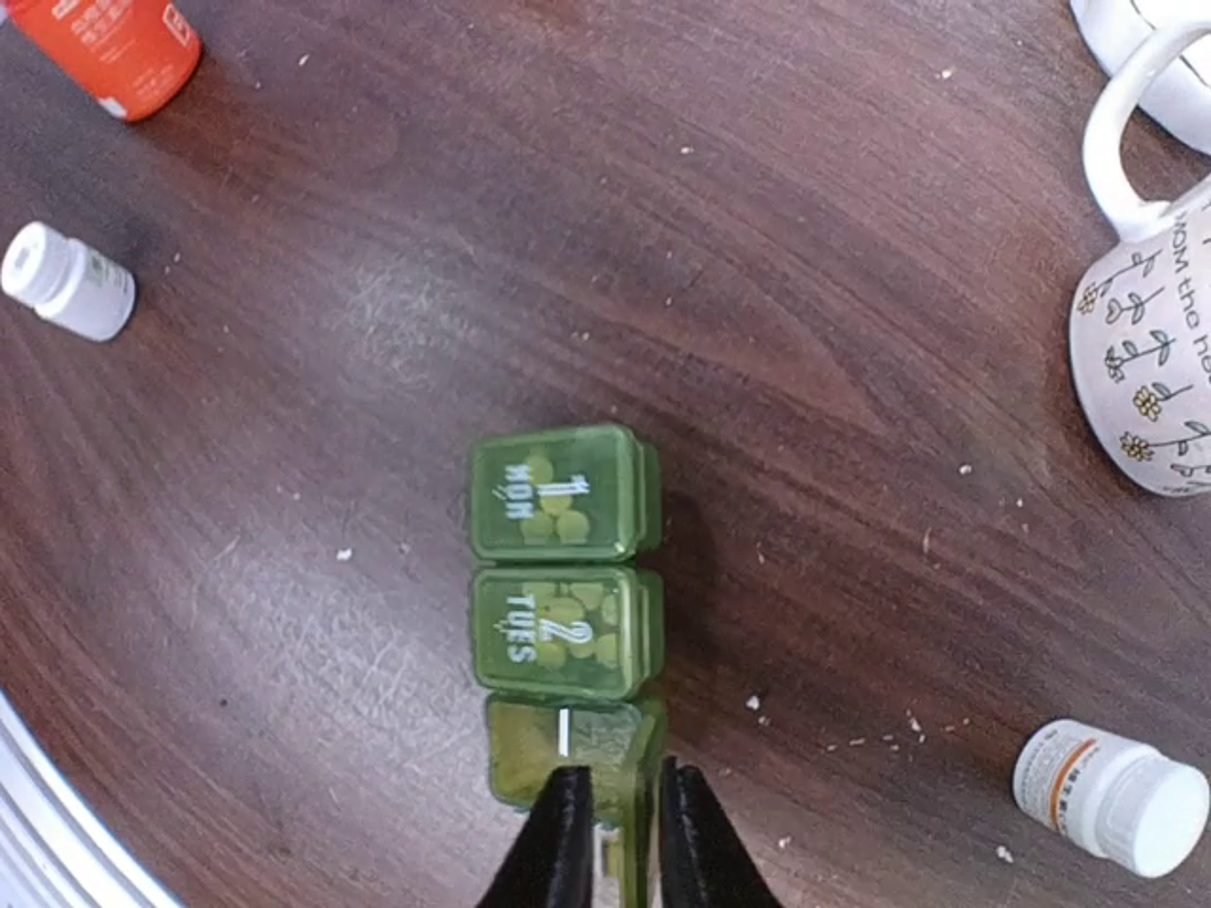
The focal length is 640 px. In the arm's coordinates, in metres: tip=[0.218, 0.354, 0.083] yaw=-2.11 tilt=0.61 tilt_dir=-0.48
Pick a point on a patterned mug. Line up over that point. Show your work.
Patterned mug: at (1141, 307)
Spot straight below the gripper: (625, 790)
Gap right in the picture ≈ 0.142 m
Gap up in the picture ≈ 0.096 m
Picture right, in the arm's axes = (cos(yaw), sin(yaw)) = (cos(-2.11), sin(-2.11)) = (-0.513, -0.858)
Picture up, in the arm's axes = (-sin(yaw), cos(yaw)) = (0.858, -0.513)
Move = gap right × picture right + gap up × picture up = 0.142 × (-0.513, -0.858) + 0.096 × (0.858, -0.513) = (0.010, -0.171) m
Goal = tip + move = (0.218, 0.354) + (0.010, -0.171) = (0.228, 0.183) m
Distance to move = √(0.010² + (-0.171)²) = 0.171 m
Lined up before the move (within 0.02 m)? 0.171 ≥ 0.02, so no
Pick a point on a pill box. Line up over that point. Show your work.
Pill box: at (557, 632)
Spot straight below the gripper: (625, 790)
Gap right in the picture ≈ -0.014 m
Gap up in the picture ≈ 0.025 m
Picture right, in the arm's axes = (cos(yaw), sin(yaw)) = (cos(-2.11), sin(-2.11)) = (-0.513, -0.858)
Picture up, in the arm's axes = (-sin(yaw), cos(yaw)) = (0.858, -0.513)
Move = gap right × picture right + gap up × picture up = -0.014 × (-0.513, -0.858) + 0.025 × (0.858, -0.513) = (0.029, -0.001) m
Goal = tip + move = (0.218, 0.354) + (0.029, -0.001) = (0.247, 0.353) m
Distance to move = √(0.029² + (-0.001)²) = 0.029 m
Lined up before the move (within 0.02 m)? 0.029 ≥ 0.02, so no
